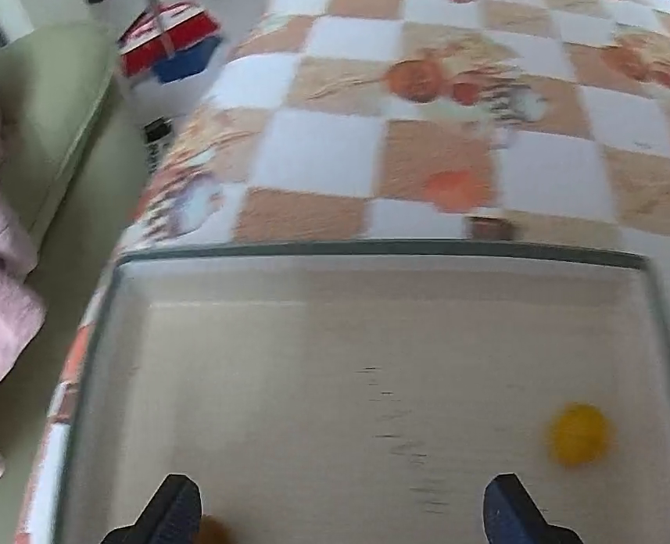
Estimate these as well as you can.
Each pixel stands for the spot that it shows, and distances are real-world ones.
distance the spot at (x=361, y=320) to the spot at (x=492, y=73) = 21.1cm
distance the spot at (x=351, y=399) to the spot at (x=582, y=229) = 14.1cm
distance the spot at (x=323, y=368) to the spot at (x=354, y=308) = 2.8cm
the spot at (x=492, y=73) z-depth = 29.6cm
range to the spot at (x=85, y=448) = 14.7cm
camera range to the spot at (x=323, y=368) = 17.9cm
